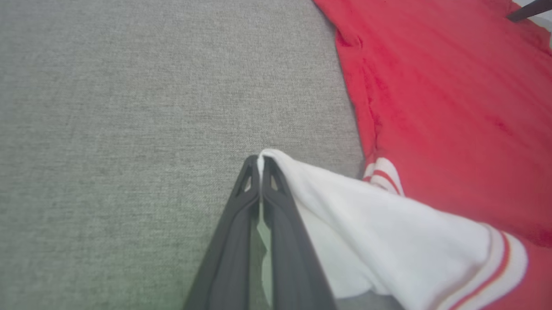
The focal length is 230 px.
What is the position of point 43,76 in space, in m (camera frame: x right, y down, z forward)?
(-0.143, -0.048, 0.126)

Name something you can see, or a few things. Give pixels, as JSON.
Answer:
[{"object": "white cloth", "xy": [366, 221]}]

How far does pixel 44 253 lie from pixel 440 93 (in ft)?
0.893

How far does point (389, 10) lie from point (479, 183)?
191 millimetres

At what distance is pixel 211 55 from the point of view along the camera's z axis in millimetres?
156

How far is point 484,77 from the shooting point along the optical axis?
0.684ft

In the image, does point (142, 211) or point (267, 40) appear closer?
point (142, 211)

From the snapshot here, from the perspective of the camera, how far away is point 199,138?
126 millimetres

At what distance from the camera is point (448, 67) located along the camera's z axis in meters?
0.204

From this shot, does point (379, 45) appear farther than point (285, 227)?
Yes

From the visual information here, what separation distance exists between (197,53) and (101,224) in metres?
0.120

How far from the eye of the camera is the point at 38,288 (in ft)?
0.288

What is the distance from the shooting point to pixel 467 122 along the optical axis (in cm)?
17.4

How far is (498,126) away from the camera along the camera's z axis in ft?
0.587

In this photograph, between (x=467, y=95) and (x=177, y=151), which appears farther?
(x=467, y=95)

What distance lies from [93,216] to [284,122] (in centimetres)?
11.1

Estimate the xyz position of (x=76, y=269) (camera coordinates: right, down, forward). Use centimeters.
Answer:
(-8.7, 5.0, 9.3)

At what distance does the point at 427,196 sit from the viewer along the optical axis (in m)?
0.136
